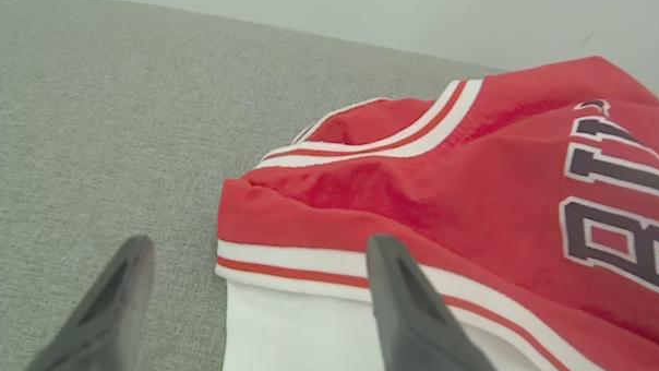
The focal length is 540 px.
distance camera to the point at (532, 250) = 204 mm
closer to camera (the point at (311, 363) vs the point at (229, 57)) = The point at (311, 363)
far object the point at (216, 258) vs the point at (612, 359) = The point at (216, 258)
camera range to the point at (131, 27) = 396 mm
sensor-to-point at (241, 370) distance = 175 mm
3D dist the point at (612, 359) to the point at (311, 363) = 98 mm
